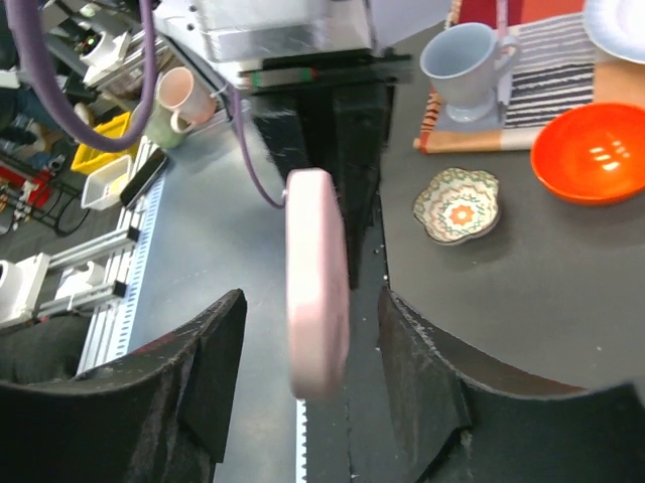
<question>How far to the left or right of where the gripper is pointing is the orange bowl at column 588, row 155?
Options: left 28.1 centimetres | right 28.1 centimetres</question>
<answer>right 28.1 centimetres</answer>
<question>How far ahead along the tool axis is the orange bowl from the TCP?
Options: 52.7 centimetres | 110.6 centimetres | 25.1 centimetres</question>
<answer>25.1 centimetres</answer>
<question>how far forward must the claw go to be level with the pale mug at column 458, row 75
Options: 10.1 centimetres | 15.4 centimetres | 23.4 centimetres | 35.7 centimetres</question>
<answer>35.7 centimetres</answer>
